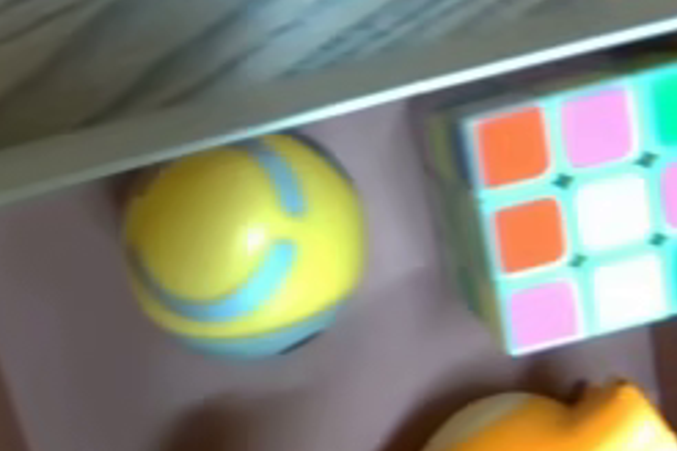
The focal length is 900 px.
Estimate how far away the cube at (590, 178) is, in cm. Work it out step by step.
Actual size ≈ 5.6 cm
Opposite edges: (568, 86), (626, 324)
Size in pixels = sqrt((626 - 568)^2 + (324 - 86)^2) = 245 px
Distance = focal length * actual size / size in pixels = 900 * 5.6 / 245 = 20.6 cm
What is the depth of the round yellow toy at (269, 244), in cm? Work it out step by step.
Actual size ≈ 5.4 cm
Opposite edges: (133, 279), (363, 221)
Size in pixels = sqrt((363 - 133)^2 + (279 - 221)^2) = 237 px
Distance = focal length * actual size / size in pixels = 900 * 5.4 / 237 = 20.5 cm
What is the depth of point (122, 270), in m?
0.25
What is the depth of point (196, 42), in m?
0.24
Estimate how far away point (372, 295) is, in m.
0.26
